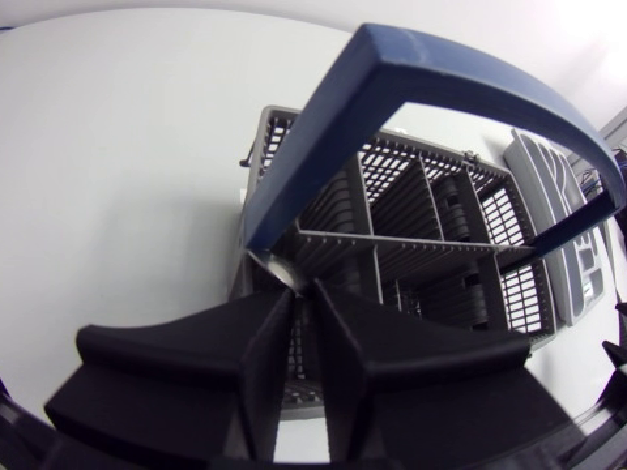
Camera distance of point (81, 31)? Tell me briefly.
Looks like 26.4 centimeters.

Is it point (388, 261) or point (510, 135) that's farther from the camera? Tell me briefly.
My answer is point (510, 135).

Between point (89, 167) and point (312, 38), which is at greater depth? Tell me briefly.
My answer is point (312, 38).

Which has the lower depth value, point (521, 65) or point (207, 225)? Tell me briefly.
Looks like point (207, 225).

Roughly how far is point (207, 225) from point (510, 135) in the actual scene? Tell me briefly.
Close to 64.2 centimeters.

